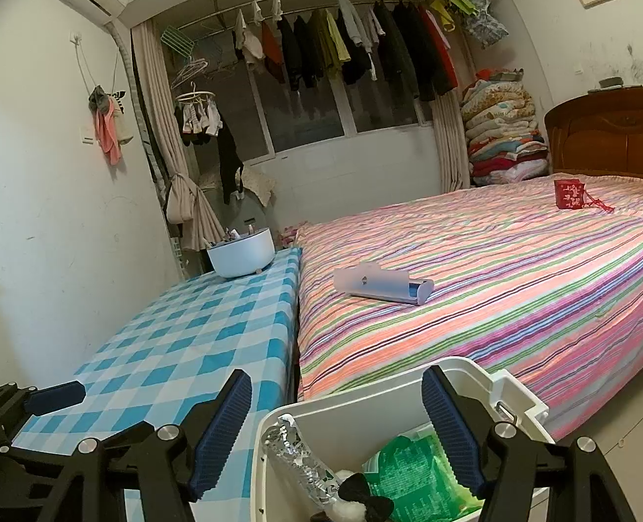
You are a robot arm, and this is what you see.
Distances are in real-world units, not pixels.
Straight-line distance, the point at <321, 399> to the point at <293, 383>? 13.2 centimeters.
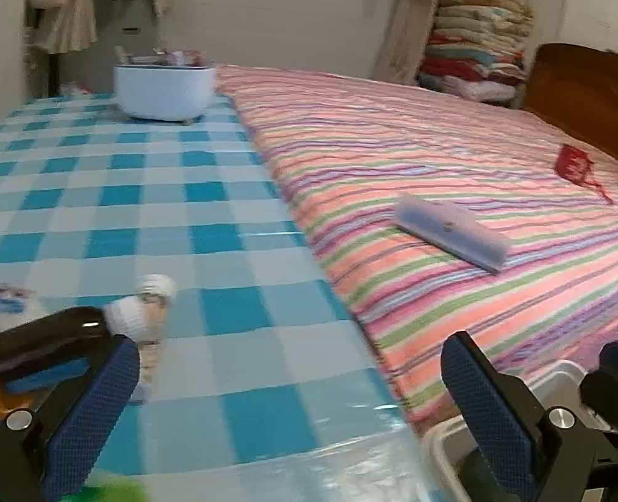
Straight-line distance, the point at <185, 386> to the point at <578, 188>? 108.9 centimeters.
